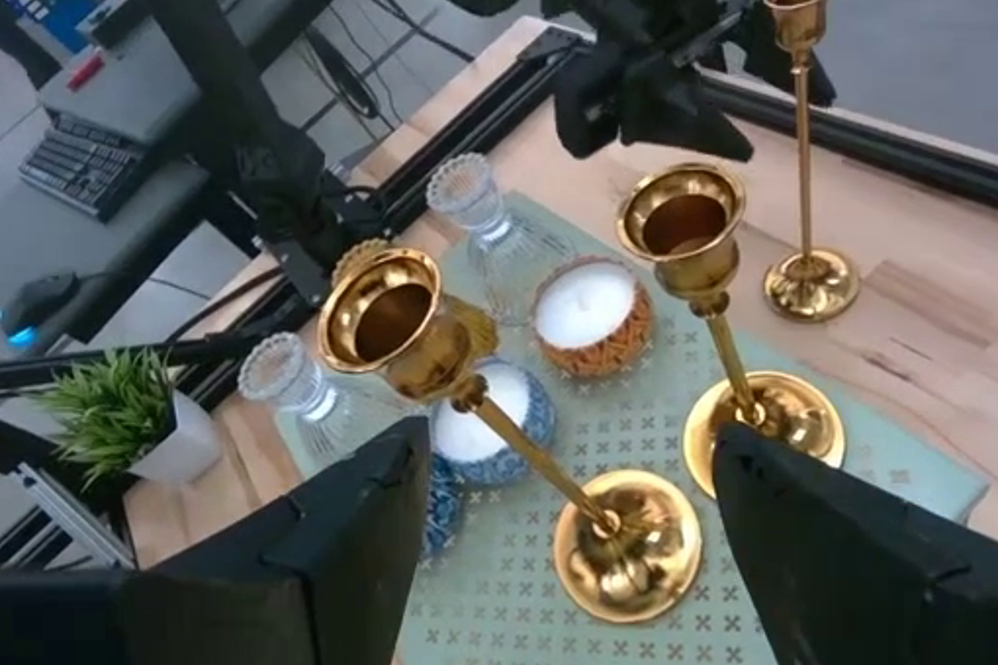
Input: Sideways adjustment for the white tealights seen at x=586, y=304, in centimetres?
Output: Right 2.6 centimeters
Input: How much reach is still needed along the approach axis to get level with the white tealights seen at x=586, y=304, in centimetres?
Output: 21.5 centimeters
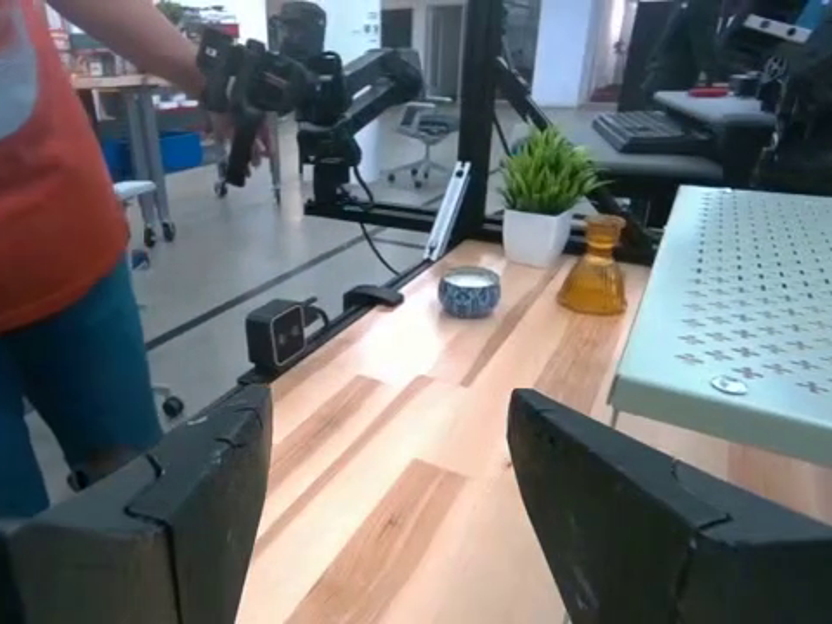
Input: Sideways adjustment for the green perforated stand seen at x=772, y=312, in centimetres?
Output: Right 15.6 centimeters
Input: How much reach is still needed along the approach axis to get level with the green perforated stand seen at x=772, y=312, in centimetres?
Output: 10.6 centimeters
